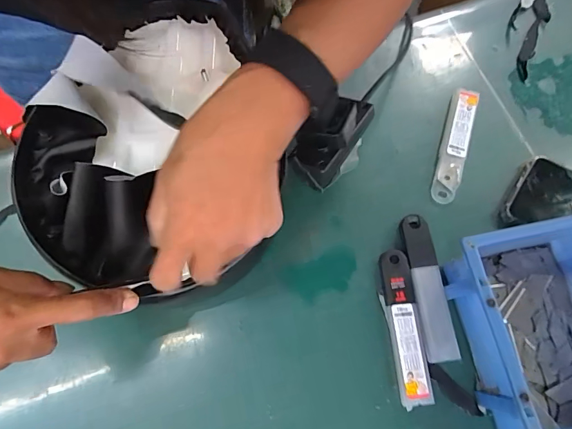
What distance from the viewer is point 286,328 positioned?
13.94 inches

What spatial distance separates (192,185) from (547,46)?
1.462 ft

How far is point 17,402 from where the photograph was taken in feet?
1.105

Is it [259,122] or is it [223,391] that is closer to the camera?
[259,122]

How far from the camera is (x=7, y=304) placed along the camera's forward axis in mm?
221

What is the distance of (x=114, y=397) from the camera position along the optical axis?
33.9 centimetres

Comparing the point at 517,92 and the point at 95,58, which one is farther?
the point at 517,92

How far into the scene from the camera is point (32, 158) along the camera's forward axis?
33.1 centimetres

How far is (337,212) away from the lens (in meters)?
0.383

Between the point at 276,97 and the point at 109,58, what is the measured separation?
0.718 feet

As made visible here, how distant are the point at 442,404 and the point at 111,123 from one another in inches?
14.78

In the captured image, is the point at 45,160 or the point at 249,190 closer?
the point at 249,190

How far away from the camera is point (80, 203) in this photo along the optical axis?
31.2cm

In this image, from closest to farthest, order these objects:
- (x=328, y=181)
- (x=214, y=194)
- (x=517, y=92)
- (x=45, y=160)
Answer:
1. (x=214, y=194)
2. (x=328, y=181)
3. (x=45, y=160)
4. (x=517, y=92)

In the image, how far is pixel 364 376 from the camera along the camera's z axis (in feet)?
1.112

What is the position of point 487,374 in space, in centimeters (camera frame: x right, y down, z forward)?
(16.3, 12.9, 31.9)

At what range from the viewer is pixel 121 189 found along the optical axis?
0.954 feet

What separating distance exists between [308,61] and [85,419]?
33.5 centimetres

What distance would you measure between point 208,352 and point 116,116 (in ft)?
0.748

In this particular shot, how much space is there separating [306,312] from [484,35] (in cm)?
37.7

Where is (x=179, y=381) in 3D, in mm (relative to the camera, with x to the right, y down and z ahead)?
(-94, 147, 347)

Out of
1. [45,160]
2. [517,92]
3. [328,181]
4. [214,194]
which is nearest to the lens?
[214,194]

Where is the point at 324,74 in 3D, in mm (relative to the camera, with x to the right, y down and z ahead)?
(24, -85, 240)
